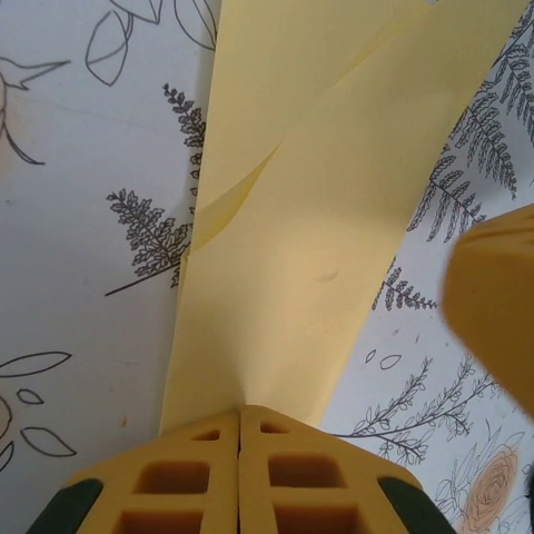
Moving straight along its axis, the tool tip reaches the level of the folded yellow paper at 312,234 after 16 millimetres.
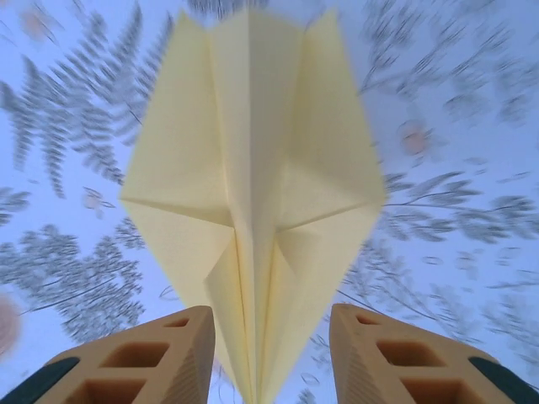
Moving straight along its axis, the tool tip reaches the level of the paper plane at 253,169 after 70 millimetres.
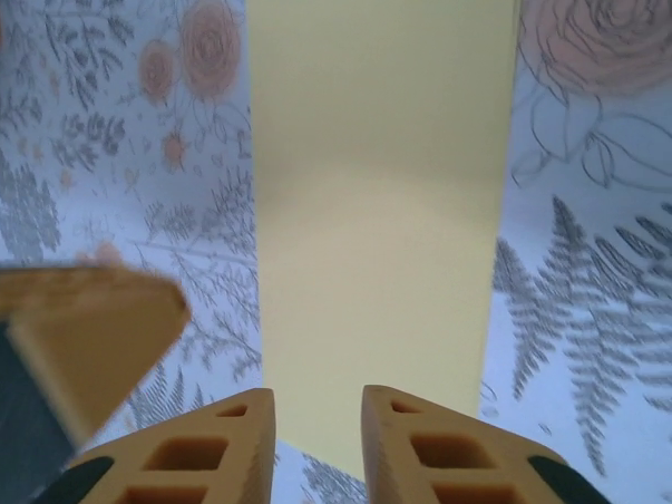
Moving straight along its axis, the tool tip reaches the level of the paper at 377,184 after 73 millimetres.
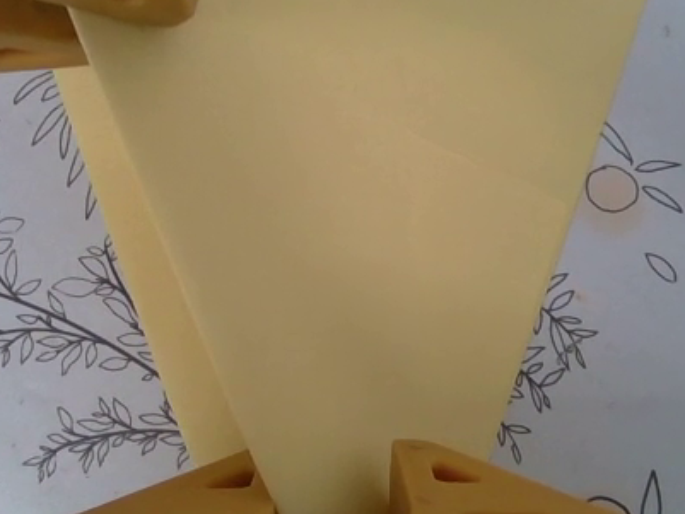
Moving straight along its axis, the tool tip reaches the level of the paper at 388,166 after 27 millimetres.
